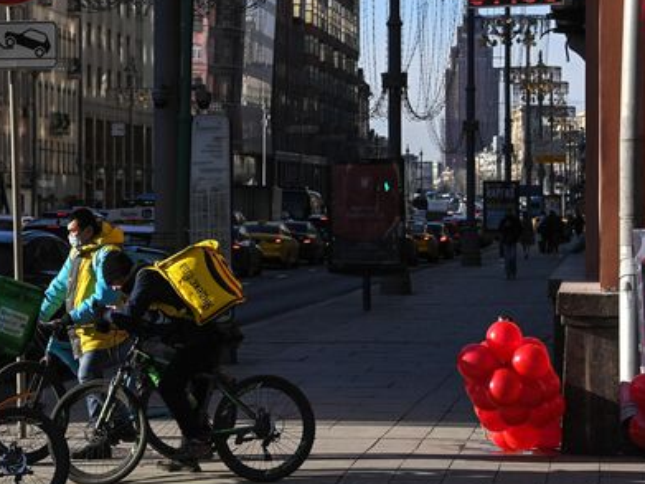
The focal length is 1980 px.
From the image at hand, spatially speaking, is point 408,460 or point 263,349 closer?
point 408,460

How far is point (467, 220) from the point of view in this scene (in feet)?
191

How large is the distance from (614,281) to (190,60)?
26.5 ft

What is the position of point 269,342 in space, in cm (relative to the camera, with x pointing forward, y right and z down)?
(2406, -64, 122)

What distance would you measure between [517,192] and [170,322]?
6638 cm

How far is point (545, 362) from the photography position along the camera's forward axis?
1253cm

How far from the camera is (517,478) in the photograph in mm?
11583

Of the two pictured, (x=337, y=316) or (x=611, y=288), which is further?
(x=337, y=316)

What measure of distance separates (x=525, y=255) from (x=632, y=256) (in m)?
58.7

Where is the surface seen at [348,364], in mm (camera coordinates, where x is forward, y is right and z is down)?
(20314, 270, 1250)

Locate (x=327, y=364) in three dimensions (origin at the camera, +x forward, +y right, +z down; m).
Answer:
(20.32, 0.05, 1.25)

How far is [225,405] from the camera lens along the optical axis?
38.0 feet

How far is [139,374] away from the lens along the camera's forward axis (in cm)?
1164

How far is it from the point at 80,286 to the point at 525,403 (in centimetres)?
289

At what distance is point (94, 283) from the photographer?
1229 centimetres

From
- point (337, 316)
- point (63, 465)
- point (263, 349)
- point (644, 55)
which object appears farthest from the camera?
point (337, 316)

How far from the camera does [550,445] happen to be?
12.7 meters

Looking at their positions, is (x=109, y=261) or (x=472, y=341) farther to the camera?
(x=472, y=341)

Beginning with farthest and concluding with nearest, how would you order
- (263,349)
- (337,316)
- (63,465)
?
(337,316)
(263,349)
(63,465)

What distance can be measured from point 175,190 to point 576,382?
8.32 metres

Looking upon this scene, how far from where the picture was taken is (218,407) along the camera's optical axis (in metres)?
11.6

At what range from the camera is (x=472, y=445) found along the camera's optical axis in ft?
43.3

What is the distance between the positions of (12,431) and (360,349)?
1224cm
